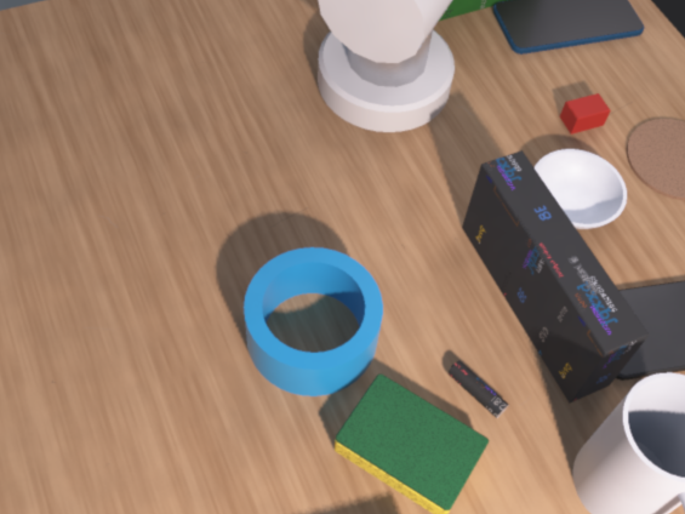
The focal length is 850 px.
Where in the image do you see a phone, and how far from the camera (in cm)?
(568,20), 86.7 cm

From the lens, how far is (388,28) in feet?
2.251

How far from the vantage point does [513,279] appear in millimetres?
671

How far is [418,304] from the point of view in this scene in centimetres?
69.1

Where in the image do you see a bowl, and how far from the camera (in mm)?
(583, 187), 759 mm

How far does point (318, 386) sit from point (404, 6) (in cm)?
29.8

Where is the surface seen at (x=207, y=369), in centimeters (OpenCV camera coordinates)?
(-10.2, 8.5, 65.1)

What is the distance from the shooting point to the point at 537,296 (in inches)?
25.26

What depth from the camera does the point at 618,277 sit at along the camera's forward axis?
0.715 meters

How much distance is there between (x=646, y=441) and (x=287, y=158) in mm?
380

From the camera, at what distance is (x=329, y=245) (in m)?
0.716

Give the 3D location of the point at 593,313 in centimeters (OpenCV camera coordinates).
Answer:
(17.5, 3.9, 59.1)

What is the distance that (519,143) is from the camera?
78.7 cm

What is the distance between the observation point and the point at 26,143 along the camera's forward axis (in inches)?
29.75
